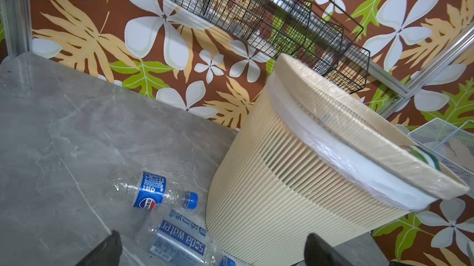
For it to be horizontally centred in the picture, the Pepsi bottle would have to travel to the right.
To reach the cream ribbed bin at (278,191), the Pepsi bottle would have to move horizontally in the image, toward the right.
